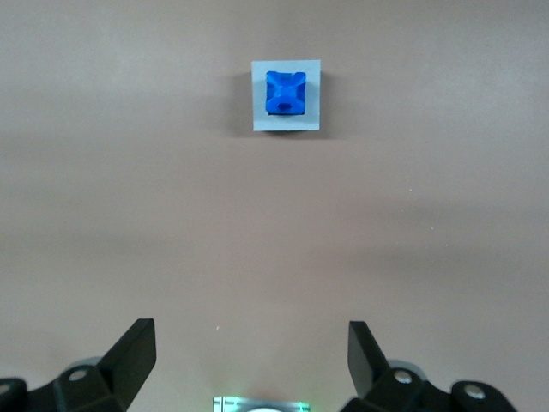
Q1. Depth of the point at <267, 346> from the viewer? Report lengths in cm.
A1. The point at <267, 346> sits about 63.5 centimeters away.

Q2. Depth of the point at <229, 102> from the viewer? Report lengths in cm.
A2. The point at <229, 102> sits about 52.6 centimeters away.

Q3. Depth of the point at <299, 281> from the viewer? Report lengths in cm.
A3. The point at <299, 281> sits about 60.0 centimeters away.

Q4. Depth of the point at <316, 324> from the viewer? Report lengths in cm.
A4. The point at <316, 324> sits about 62.1 centimeters away.

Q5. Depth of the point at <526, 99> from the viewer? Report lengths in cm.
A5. The point at <526, 99> sits about 51.3 centimeters away.

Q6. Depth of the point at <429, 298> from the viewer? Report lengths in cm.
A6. The point at <429, 298> sits about 60.3 centimeters away.

